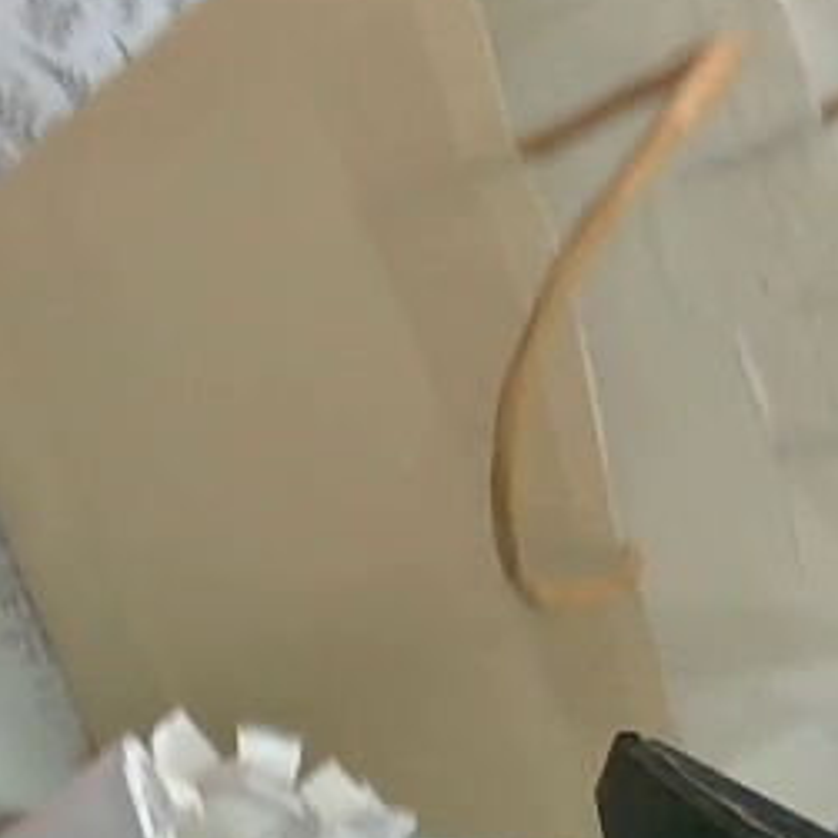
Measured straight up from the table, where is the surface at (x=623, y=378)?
0.180m.
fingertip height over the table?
0.296m.
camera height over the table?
0.423m.
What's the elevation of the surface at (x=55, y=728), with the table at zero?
0.000m.
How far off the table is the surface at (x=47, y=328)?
0.082m.
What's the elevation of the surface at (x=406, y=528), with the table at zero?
0.198m.
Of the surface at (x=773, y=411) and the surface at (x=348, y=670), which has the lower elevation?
The surface at (x=348, y=670).
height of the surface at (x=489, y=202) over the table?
0.256m.
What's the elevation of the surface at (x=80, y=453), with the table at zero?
0.073m.
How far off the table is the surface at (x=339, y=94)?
0.229m.
